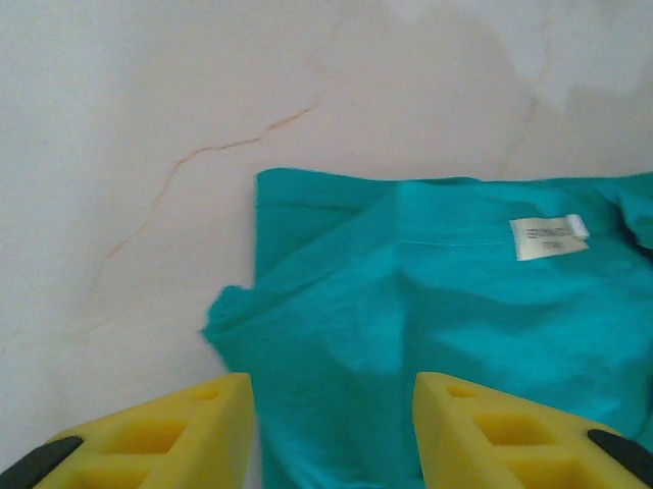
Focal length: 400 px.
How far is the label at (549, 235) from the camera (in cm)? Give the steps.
Real size ~ 1.6 cm
Endpoints: (547, 218), (553, 256)
Size in the image = sqrt((553 - 547)**2 + (256 - 218)**2) = 38 px
Distance = focal length * real size / size in the image = 400 * 1.6 / 38 = 16.8 cm
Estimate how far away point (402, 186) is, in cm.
14.8
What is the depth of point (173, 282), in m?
0.169
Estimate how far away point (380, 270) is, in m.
0.129
